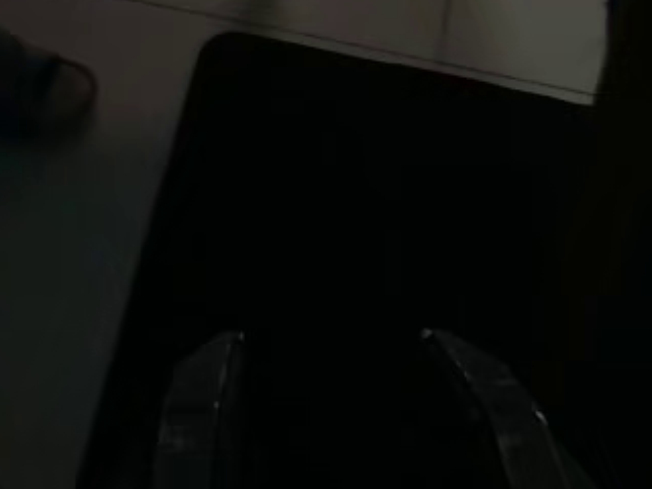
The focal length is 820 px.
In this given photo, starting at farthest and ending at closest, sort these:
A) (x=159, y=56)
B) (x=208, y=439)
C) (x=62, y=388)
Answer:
(x=159, y=56)
(x=62, y=388)
(x=208, y=439)

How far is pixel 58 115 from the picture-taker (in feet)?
2.817

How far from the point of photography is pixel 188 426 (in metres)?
0.084

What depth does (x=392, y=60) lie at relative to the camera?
0.963 meters

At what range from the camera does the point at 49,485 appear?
69.5 cm

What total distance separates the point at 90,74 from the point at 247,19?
198 mm

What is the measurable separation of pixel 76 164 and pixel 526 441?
2.708ft

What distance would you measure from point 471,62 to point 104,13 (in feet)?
1.427

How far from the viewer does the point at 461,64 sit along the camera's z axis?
3.198 feet

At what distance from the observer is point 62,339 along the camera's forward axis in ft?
2.504

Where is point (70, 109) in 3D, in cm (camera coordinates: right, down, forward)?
(-27.7, -14.7, 86.6)

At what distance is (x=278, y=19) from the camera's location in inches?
38.18

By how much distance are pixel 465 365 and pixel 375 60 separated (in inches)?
35.20

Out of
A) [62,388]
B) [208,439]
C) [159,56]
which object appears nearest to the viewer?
[208,439]

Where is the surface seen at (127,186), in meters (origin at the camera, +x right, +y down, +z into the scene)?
(-0.209, -0.061, 0.847)

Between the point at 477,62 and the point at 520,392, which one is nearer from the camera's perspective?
the point at 520,392

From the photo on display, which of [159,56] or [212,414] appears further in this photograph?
[159,56]

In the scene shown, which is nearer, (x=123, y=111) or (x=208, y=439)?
(x=208, y=439)

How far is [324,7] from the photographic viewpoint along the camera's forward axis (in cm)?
98.7

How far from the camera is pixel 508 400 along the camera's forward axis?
0.089 meters

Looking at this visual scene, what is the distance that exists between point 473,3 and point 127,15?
0.421 metres

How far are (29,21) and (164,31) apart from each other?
15.5 cm

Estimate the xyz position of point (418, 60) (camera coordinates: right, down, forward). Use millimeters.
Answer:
(107, -216, 968)
